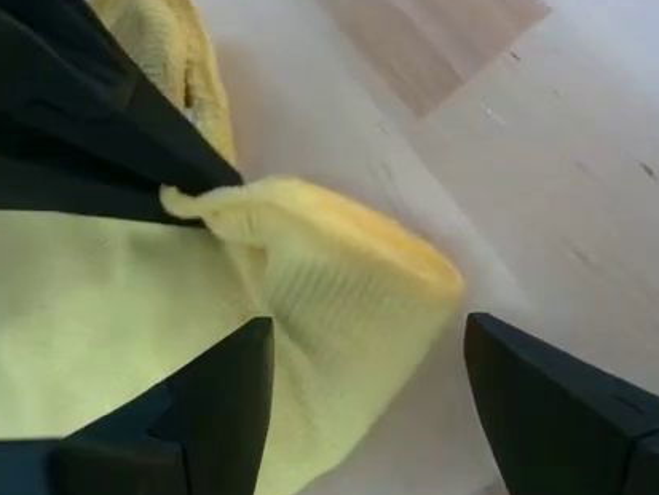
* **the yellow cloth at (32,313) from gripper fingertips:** 106 mm
